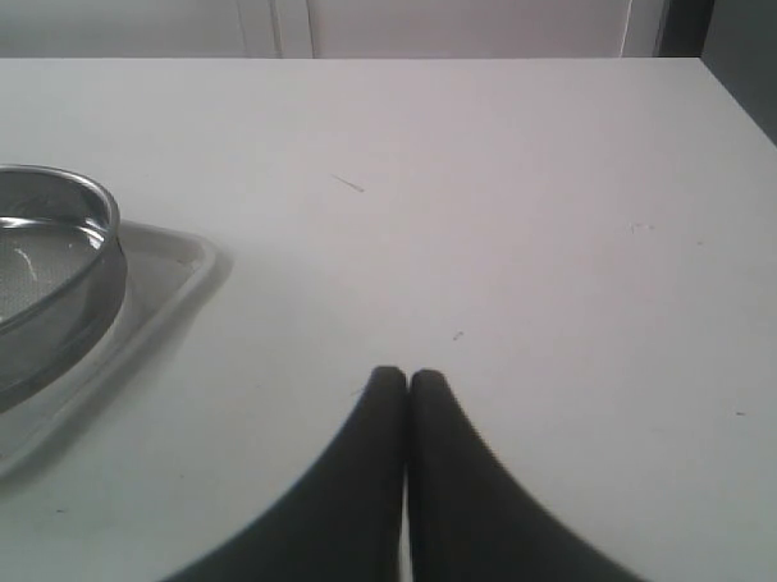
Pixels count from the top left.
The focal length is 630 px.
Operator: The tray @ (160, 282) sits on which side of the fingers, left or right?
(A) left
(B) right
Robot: A
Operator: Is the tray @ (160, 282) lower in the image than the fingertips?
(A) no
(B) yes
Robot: A
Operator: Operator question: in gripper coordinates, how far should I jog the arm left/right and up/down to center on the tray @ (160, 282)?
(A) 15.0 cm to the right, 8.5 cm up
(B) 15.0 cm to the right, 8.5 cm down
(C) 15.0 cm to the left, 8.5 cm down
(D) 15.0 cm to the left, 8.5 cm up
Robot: C
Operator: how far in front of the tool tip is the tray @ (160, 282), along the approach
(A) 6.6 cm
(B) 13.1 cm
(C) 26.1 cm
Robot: C
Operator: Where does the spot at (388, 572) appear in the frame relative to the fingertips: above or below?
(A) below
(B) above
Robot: A
